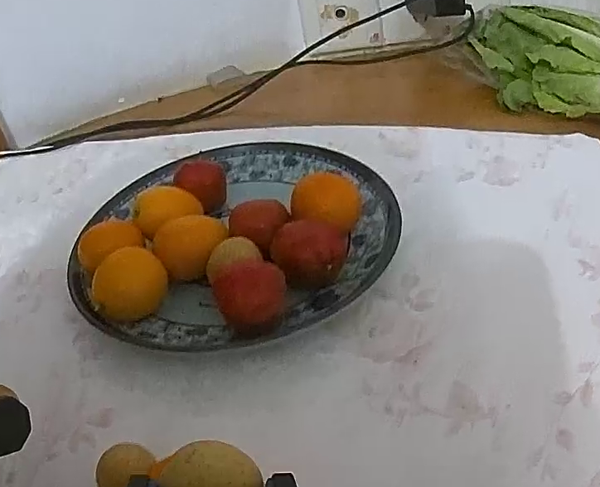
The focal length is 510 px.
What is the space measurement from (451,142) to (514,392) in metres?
0.21

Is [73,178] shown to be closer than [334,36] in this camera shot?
Yes

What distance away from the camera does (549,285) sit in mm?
230

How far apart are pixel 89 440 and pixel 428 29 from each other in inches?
21.51

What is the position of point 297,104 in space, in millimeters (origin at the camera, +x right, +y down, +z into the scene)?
(1, -123, 441)

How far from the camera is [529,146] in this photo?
0.34 metres

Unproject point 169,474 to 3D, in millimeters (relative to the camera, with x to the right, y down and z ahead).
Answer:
(-30, 53, 106)

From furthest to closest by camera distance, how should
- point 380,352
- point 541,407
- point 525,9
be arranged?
1. point 525,9
2. point 380,352
3. point 541,407

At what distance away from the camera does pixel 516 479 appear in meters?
0.16

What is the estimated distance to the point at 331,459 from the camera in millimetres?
172

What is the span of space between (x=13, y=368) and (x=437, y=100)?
1.248 feet

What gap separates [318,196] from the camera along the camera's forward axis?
247 millimetres

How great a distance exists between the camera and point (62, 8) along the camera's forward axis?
42.9cm

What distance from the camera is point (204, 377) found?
0.680ft

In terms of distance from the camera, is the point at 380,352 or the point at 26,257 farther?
the point at 26,257

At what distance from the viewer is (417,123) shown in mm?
390

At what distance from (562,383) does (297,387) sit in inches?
4.37

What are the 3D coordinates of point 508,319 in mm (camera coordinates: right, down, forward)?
(95, 30, 216)

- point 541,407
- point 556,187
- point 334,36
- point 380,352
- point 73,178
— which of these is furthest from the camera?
point 334,36

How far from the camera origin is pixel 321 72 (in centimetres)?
49.9

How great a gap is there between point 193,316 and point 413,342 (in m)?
0.10

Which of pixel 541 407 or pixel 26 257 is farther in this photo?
pixel 26 257

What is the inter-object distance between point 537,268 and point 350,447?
0.448 feet
